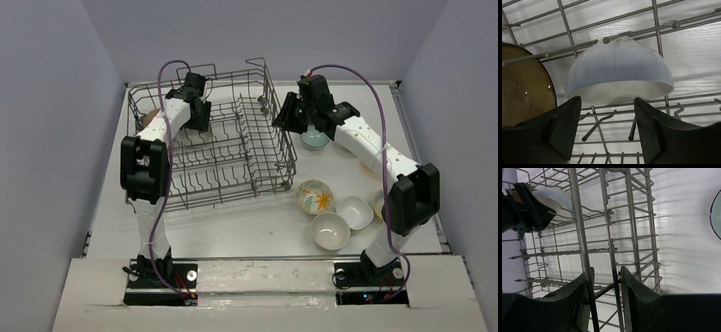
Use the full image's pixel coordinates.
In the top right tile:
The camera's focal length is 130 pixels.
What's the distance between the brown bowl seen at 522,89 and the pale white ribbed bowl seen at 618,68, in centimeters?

14.5 cm

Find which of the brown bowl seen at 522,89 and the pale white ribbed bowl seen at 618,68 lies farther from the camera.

The brown bowl

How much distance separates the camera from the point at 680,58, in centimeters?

18.7 cm

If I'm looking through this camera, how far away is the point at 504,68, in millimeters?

150 mm

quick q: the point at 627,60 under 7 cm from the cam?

No

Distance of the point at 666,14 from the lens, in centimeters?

17.1 cm

